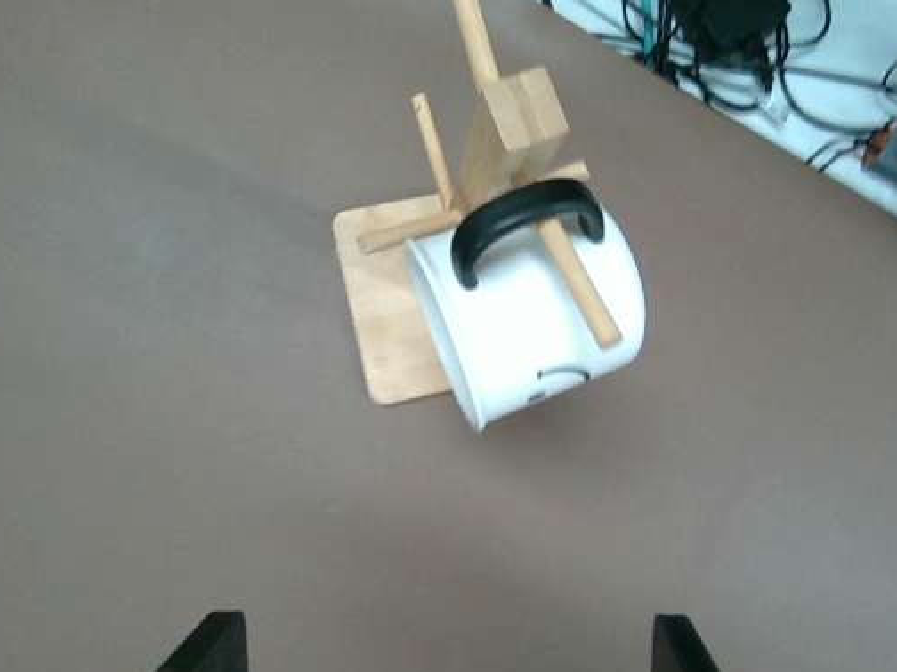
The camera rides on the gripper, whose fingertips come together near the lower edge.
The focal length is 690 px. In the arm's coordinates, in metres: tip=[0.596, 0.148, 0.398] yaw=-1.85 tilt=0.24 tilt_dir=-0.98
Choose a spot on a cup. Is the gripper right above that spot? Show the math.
Cup: at (533, 320)
Going straight down, the gripper lands at: (407, 514)
Offset right in the picture ≈ 0.045 m
Offset up in the picture ≈ 0.101 m
Picture right, in the arm's axes = (cos(yaw), sin(yaw)) = (cos(-1.85), sin(-1.85)) = (-0.276, -0.961)
Picture up, in the arm's axes = (-sin(yaw), cos(yaw)) = (0.961, -0.276)
Move = offset right × picture right + offset up × picture up = 0.045 × (-0.276, -0.961) + 0.101 × (0.961, -0.276) = (0.085, -0.071) m
Goal = tip + move = (0.596, 0.148) + (0.085, -0.071) = (0.681, 0.077) m
Distance to move = √(0.085² + (-0.071)²) = 0.111 m
Lined up (within 0.02 m)? 0.111 ≥ 0.02, so no
